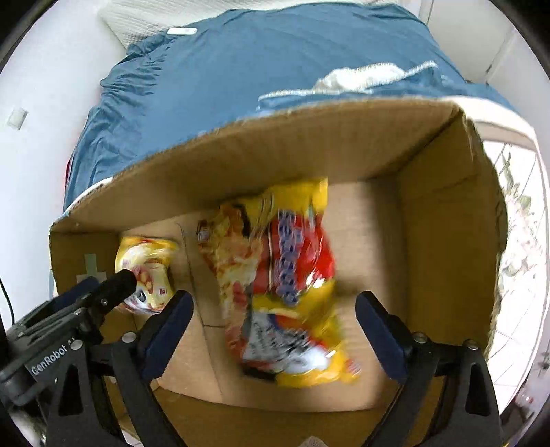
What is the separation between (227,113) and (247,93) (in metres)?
0.08

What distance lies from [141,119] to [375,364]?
78.7 centimetres

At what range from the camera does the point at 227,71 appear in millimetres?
487

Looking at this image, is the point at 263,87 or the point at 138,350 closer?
the point at 138,350

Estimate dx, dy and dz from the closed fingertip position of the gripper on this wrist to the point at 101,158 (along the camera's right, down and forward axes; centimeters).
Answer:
(-56.4, -27.0, 35.9)

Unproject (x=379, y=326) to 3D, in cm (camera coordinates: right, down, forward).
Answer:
(4.7, 4.3, 7.9)

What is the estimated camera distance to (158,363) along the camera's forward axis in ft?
0.20

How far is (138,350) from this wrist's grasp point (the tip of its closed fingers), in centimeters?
8.9

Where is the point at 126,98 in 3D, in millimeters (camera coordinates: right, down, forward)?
(-539, -481, 517)

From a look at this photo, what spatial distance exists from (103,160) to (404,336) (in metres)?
0.78

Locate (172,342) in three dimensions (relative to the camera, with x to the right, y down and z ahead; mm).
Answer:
(-46, 50, 78)

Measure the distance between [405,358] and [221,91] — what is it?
0.63m

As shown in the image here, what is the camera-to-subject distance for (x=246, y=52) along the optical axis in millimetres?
490

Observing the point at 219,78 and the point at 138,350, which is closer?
the point at 138,350

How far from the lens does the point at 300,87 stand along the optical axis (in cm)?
44.0

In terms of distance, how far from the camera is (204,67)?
0.51 meters

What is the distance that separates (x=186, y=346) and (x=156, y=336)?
139 millimetres

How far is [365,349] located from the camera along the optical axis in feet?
0.45

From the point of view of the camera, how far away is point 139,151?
49.3 cm

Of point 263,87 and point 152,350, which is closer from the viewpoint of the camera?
point 152,350

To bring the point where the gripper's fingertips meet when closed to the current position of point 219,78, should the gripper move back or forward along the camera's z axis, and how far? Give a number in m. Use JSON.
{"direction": "forward", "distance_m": 0.356}

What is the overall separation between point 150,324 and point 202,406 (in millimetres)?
186

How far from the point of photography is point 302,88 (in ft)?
1.44

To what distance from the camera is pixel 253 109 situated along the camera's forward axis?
0.45 metres
